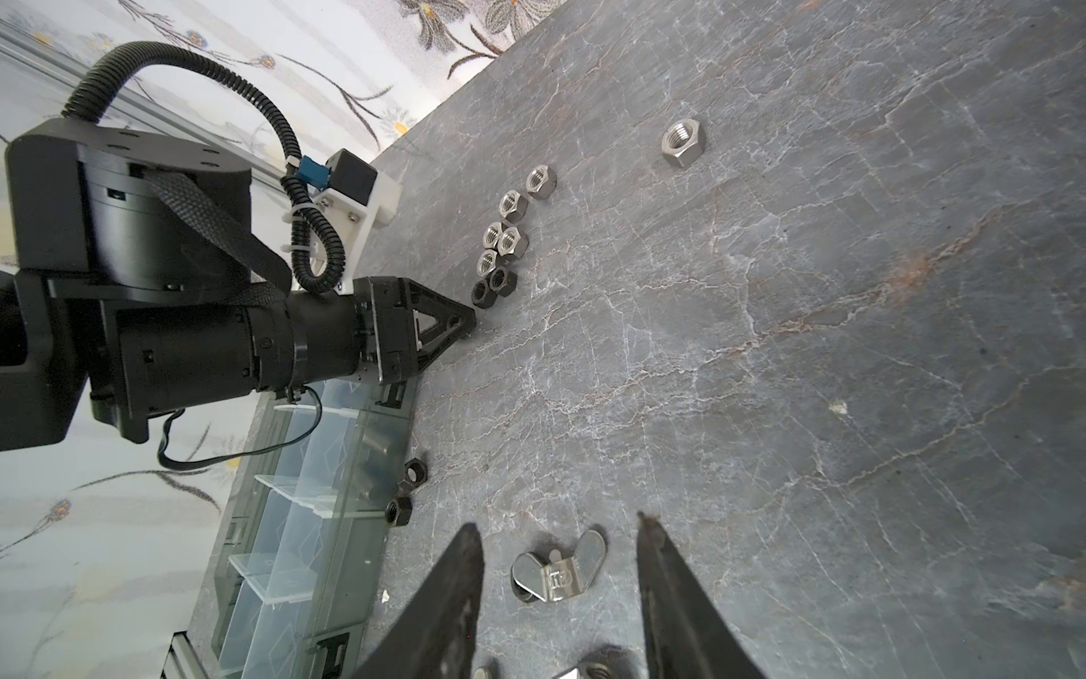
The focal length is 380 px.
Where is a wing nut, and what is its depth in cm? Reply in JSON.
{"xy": [559, 573], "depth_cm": 20.0}
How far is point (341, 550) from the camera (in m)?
0.303
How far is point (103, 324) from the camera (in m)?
0.169
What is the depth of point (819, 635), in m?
0.145
